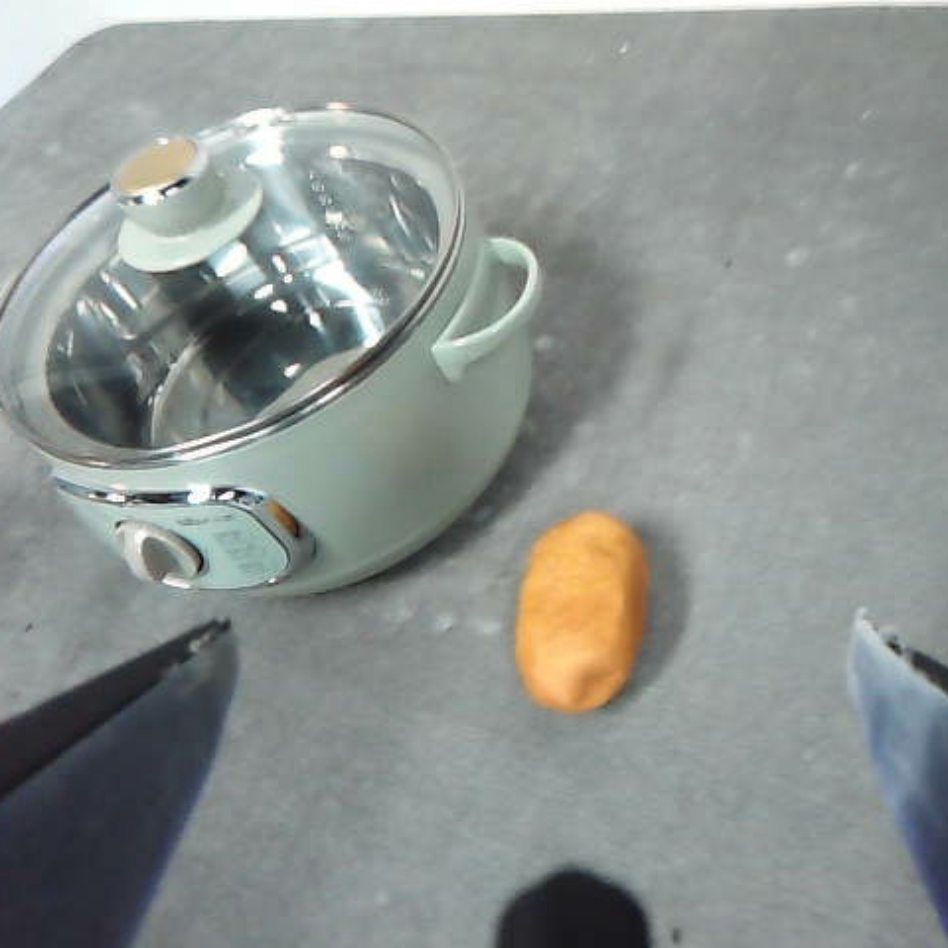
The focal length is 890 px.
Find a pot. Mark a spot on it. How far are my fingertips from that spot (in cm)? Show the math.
Where the fingertips would meet: pixel (562, 642), depth ~ 13.4 cm
Pot: pixel (340, 465), depth ~ 38.3 cm
Forward = object depth - fingertip depth = 38.3 - 13.4 = 24.9 cm
Right of the fingertips ~ -9.6 cm
Down from the fingertips ~ -2.9 cm
Total distance = sqrt(forward**2 + right**2 + down**2) = sqrt(24.9**2 + (-9.6)**2 + (-2.9)**2) = 26.8 cm
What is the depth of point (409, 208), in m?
0.46
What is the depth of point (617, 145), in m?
0.64
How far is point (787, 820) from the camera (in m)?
0.36
